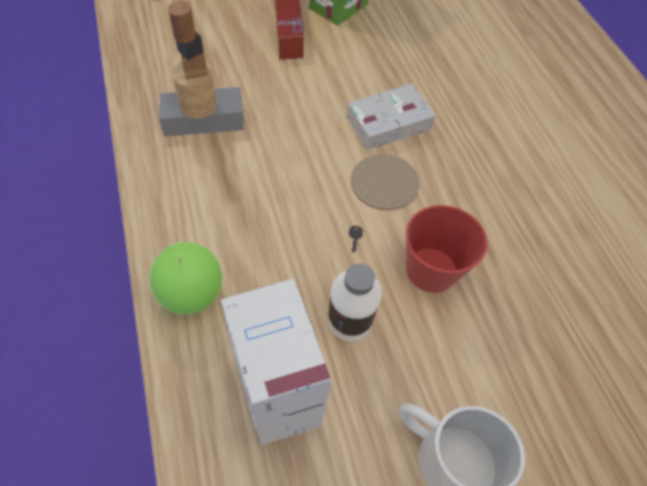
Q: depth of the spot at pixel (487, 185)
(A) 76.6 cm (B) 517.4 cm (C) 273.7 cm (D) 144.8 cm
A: (A)
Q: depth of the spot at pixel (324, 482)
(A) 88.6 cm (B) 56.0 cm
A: (B)
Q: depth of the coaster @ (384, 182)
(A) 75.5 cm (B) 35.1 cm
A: (A)
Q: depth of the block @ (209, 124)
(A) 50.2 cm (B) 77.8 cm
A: (B)
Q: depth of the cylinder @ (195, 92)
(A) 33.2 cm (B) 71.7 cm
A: (B)
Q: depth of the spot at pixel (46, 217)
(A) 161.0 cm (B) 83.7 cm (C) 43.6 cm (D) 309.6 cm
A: (A)
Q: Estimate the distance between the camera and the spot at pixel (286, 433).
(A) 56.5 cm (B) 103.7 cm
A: (A)
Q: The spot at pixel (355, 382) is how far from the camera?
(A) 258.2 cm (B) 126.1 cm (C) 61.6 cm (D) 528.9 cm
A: (C)
